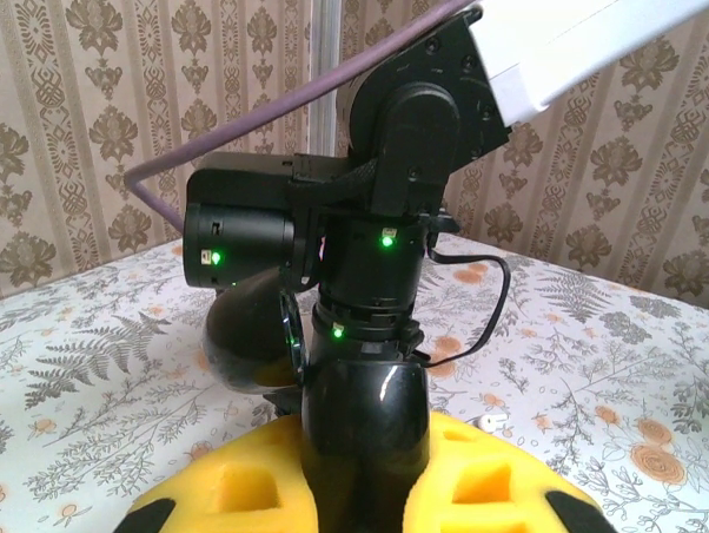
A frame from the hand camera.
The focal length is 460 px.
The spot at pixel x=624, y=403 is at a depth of 0.44 metres.
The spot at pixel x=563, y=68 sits 0.21 metres from the camera.
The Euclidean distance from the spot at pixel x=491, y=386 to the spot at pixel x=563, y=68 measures 0.32 metres.
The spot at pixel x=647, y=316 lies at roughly 0.59 metres from the camera.
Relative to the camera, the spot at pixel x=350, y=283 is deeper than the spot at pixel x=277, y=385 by 0.17 metres.
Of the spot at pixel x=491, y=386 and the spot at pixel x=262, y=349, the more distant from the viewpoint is the spot at pixel x=491, y=386.
